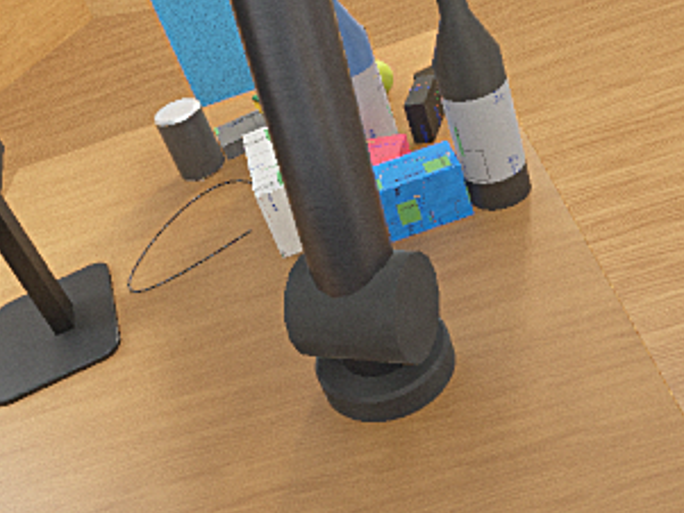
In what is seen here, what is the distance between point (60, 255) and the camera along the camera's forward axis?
49.67 inches

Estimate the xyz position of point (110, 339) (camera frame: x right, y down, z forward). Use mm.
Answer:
(-281, 101, 1035)

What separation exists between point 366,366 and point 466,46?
0.356 m

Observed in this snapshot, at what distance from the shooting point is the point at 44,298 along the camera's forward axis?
3.430 ft

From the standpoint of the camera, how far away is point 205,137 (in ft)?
4.188

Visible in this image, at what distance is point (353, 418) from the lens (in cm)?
81.6

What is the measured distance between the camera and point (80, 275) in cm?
117.6

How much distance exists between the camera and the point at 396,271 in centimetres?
74.7

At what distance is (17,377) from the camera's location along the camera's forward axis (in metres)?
1.033

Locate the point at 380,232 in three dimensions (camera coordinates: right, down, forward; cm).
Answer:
(3.4, -2.1, 75.0)

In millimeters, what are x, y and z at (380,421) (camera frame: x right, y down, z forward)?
(36, 154, 804)

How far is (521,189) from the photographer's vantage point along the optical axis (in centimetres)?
100.5

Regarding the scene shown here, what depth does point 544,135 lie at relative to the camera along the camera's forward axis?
8.875ft
